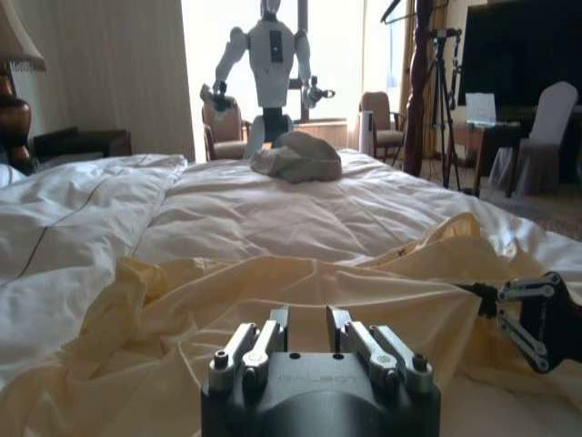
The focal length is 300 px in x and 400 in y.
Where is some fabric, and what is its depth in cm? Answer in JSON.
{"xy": [300, 157], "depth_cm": 132.6}
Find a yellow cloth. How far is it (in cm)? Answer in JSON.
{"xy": [128, 378], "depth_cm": 38.5}
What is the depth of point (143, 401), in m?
0.360
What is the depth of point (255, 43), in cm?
177.9
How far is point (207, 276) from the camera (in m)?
0.527
